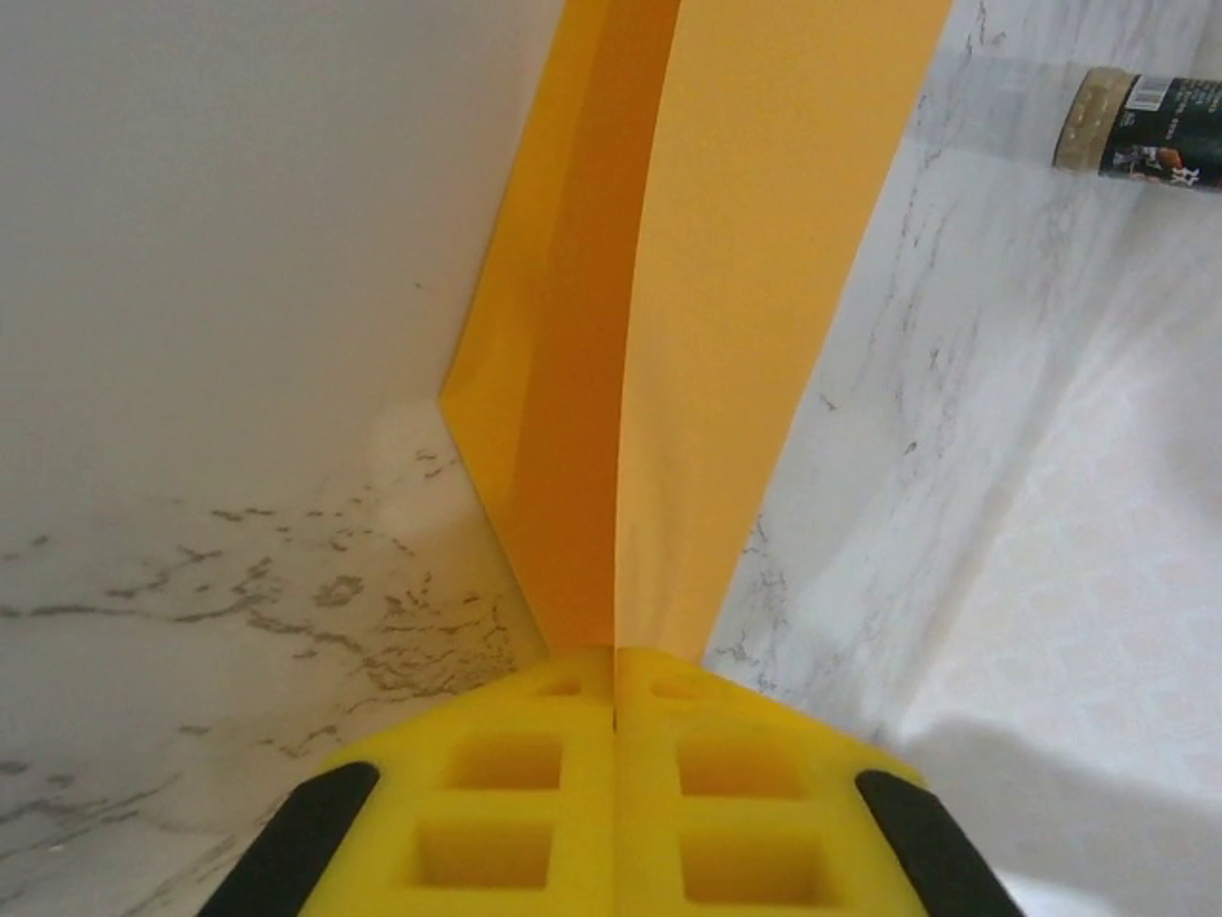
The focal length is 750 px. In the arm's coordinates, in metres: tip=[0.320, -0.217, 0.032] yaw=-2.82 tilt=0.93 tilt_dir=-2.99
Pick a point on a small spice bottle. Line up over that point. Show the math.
Small spice bottle: pixel (1148, 128)
Spot straight below the gripper: (525, 629)
Offset right in the picture: about 0.298 m
Offset up in the picture: about 0.014 m
Picture right, in the arm's axes = (cos(yaw), sin(yaw)) = (cos(-2.82), sin(-2.82)) = (-0.949, -0.316)
Picture up, in the arm's axes = (-sin(yaw), cos(yaw)) = (0.316, -0.949)
Move = offset right * picture right + offset up * picture up = 0.298 * (-0.949, -0.316) + 0.014 * (0.316, -0.949) = (-0.278, -0.107) m
Goal = tip + move = (0.320, -0.217) + (-0.278, -0.107) = (0.042, -0.324) m
Length of the move = sqrt((-0.278)^2 + (-0.107)^2) = 0.298 m
Lined up before moving (within 0.02 m)? 0.298 >= 0.02, so no
